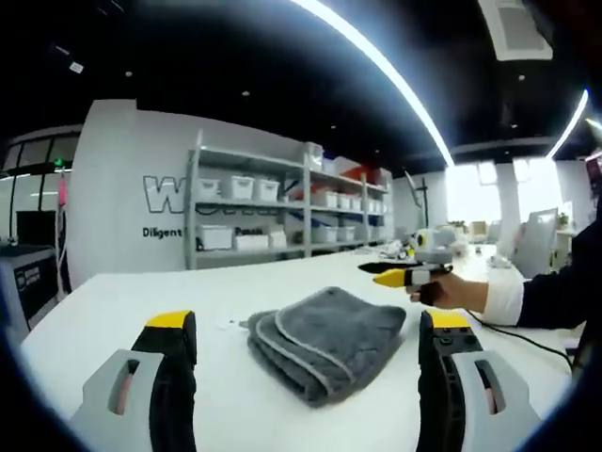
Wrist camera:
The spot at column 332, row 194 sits three hundred twenty centimetres from the camera.
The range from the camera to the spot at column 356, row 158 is four hundred sixty-six centimetres.
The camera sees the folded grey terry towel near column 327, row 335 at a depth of twenty-two centimetres.
